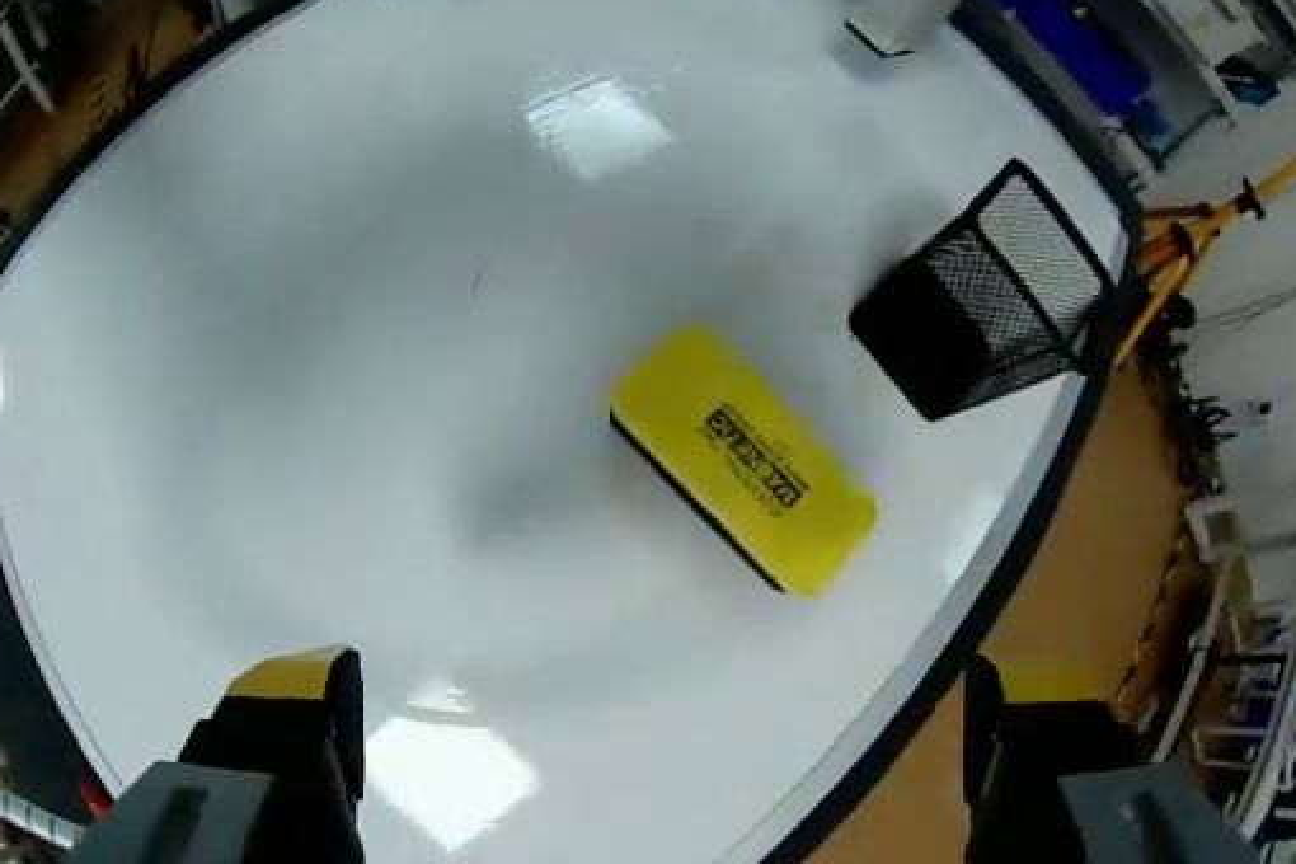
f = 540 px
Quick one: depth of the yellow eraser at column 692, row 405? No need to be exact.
0.19 m, roughly.
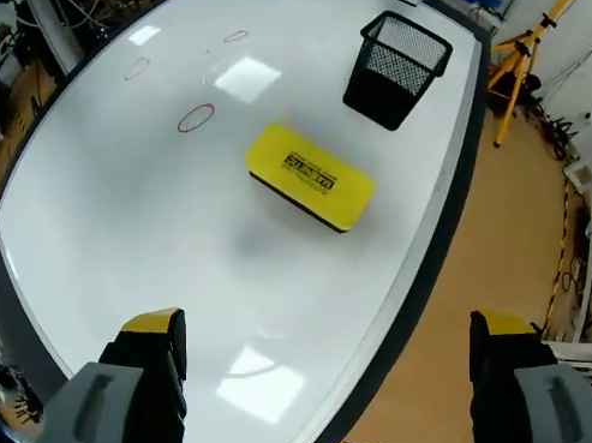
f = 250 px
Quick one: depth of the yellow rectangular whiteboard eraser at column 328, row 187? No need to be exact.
0.21 m, roughly.
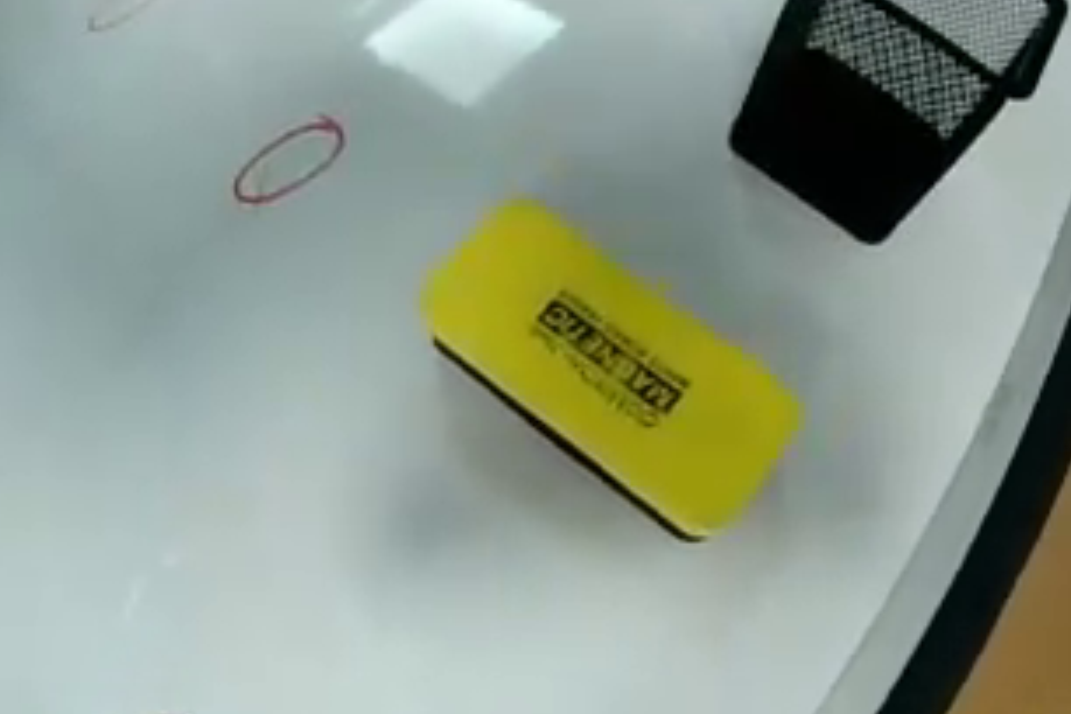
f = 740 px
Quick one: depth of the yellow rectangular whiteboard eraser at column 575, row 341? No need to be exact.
0.21 m, roughly.
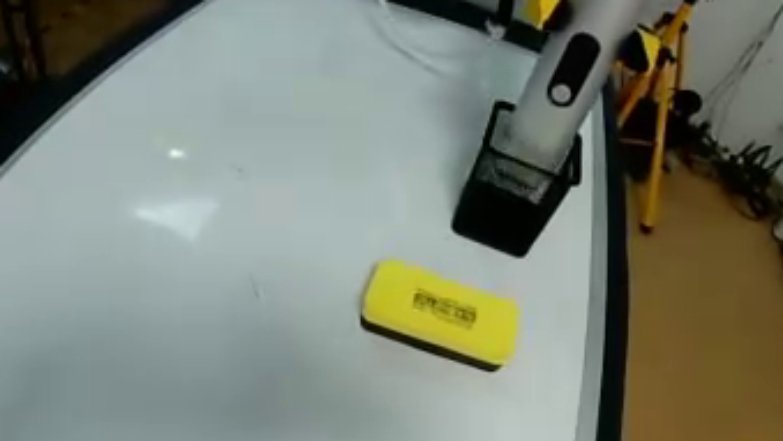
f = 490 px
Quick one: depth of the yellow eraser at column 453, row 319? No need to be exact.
0.34 m, roughly.
